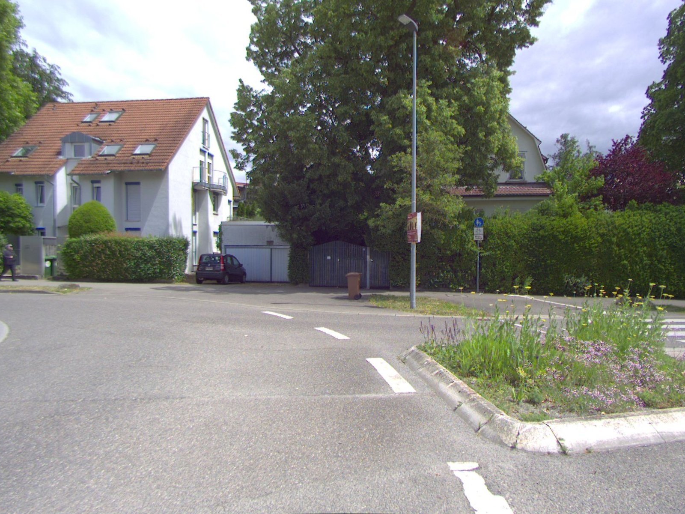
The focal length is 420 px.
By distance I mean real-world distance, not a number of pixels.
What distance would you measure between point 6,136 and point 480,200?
102 ft

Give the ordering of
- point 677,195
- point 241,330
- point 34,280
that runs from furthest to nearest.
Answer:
point 677,195 > point 34,280 > point 241,330

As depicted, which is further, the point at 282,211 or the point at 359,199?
the point at 359,199

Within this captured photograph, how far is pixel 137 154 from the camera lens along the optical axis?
25715 mm

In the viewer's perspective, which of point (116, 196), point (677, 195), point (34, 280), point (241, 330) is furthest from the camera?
point (116, 196)

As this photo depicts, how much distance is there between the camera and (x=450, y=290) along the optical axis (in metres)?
17.7

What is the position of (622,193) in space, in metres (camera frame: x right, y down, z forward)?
(12.83, -2.80, 19.14)

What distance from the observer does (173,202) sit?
87.7ft

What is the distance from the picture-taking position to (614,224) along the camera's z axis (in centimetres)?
1769

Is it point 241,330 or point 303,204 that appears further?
point 303,204

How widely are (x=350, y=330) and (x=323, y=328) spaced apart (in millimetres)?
590

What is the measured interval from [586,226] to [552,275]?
2458 millimetres

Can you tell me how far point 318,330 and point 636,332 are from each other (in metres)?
5.04

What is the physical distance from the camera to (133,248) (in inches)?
808

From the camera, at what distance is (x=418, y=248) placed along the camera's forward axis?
18758 mm

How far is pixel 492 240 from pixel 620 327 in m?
13.6

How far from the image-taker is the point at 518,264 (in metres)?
18.3

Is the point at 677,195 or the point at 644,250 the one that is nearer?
the point at 644,250

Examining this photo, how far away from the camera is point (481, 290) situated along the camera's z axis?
702 inches

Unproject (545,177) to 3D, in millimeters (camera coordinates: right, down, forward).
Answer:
(10135, -3828, 20942)

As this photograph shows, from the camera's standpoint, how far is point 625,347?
4.79 meters

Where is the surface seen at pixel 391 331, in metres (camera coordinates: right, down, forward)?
(0.92, 1.36, 7.93)

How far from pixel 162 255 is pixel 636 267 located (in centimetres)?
2123
